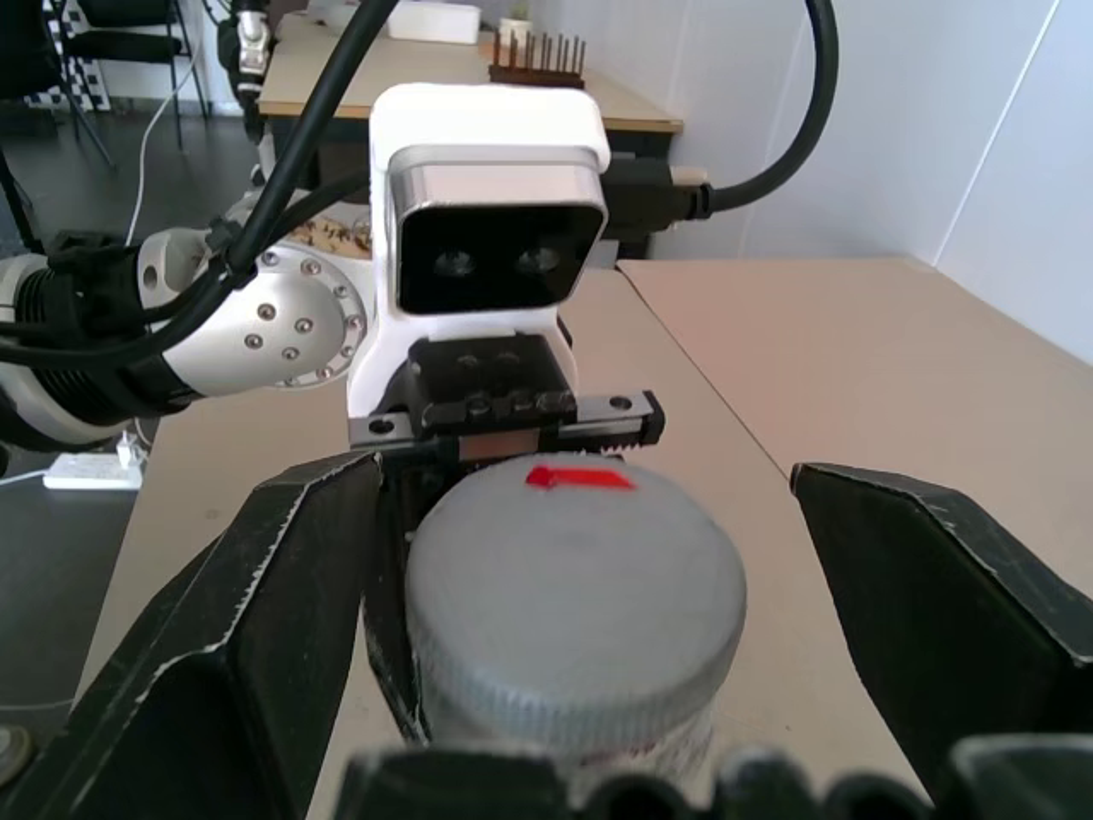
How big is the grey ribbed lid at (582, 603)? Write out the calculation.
Actual size ~ 4.4 cm
Edges: (407, 603), (745, 603)
Size in pixels = 745 - 407 = 338 px
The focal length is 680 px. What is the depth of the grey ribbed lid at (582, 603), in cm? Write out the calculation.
Distance = focal length * actual size / size in pixels = 680 * 4.4 / 338 = 8.9 cm
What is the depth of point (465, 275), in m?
0.140
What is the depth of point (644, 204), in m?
0.149
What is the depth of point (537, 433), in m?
0.149
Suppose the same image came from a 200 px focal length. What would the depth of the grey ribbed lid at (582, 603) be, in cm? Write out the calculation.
Distance = focal length * actual size / size in pixels = 200 * 4.4 / 338 = 2.6 cm
